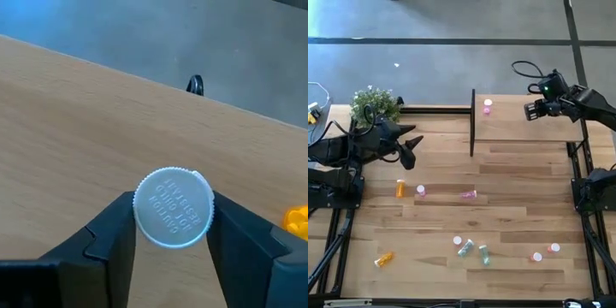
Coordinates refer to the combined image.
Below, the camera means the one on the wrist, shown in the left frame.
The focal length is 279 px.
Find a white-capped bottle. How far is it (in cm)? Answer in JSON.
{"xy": [174, 208], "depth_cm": 9.2}
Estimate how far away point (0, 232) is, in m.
0.153
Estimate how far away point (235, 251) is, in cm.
7.8
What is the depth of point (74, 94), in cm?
18.0
